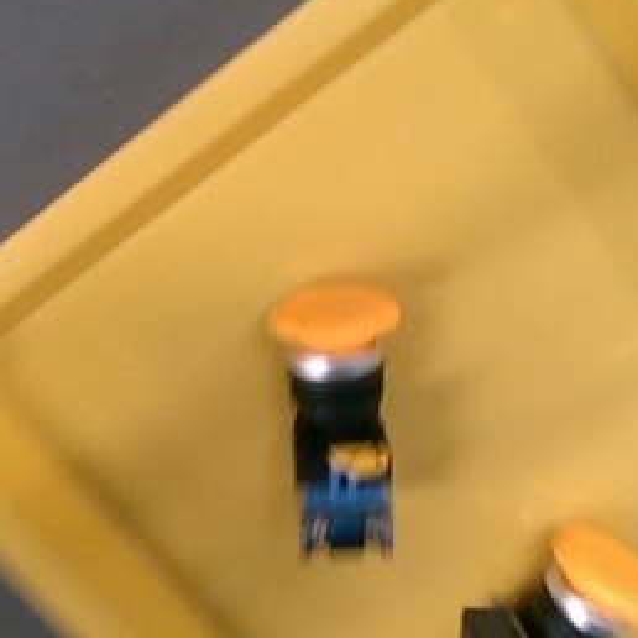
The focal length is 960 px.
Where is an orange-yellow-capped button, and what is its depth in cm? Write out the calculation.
Pixel: (335, 315)
Edge pixels: (268, 319), (399, 319)
Size in the image = 399 - 268 = 131 px
Real size ≈ 3.9 cm
Distance from the camera = focal length × real size / size in the image = 960 × 3.9 / 131 = 28.6 cm
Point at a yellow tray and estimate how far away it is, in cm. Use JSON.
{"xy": [518, 127], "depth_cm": 28.6}
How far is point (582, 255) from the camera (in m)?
0.297
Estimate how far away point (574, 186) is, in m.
0.290
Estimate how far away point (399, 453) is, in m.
0.323
